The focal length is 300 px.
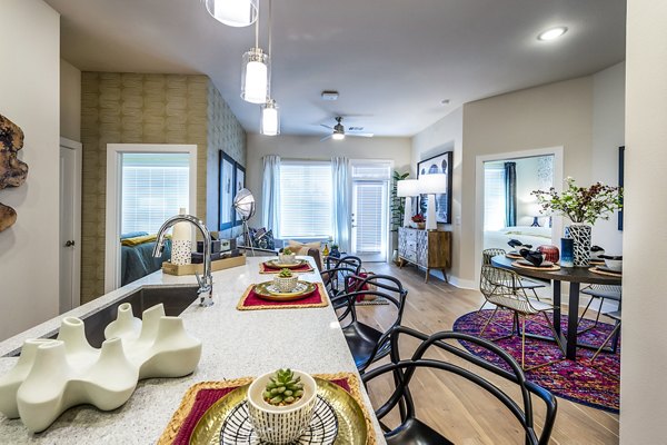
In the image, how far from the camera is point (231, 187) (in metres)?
4.79

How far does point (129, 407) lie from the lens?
0.64 metres

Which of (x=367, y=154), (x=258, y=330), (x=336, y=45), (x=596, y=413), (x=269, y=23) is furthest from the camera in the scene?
(x=367, y=154)

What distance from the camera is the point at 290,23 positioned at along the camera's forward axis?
99.5 inches

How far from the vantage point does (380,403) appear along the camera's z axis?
1.92 m

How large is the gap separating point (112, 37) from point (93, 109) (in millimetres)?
1019

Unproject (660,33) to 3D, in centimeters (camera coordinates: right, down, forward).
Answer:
(121, -69, 112)

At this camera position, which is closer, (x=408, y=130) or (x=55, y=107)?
(x=55, y=107)

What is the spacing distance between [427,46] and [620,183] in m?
2.53

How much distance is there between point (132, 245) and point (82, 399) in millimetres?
3613

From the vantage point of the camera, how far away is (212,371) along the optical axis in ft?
2.61

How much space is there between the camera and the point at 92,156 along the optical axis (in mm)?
3371

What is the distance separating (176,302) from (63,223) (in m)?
2.65

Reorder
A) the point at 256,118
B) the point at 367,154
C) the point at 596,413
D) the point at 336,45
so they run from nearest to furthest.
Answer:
the point at 596,413 → the point at 336,45 → the point at 256,118 → the point at 367,154

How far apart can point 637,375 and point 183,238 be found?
2272mm

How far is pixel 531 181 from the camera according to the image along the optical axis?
7.30 metres

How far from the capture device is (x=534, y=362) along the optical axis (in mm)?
2459

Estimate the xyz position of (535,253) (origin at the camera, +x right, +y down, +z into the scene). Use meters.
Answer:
(1.73, 0.26, 2.62)

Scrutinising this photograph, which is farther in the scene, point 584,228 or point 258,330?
point 584,228

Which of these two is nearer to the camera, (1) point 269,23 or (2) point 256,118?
(1) point 269,23

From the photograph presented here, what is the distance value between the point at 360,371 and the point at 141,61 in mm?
3617

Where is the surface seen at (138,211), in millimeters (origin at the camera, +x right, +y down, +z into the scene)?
(-3820, -207, 5957)

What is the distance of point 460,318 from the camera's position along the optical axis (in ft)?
11.1
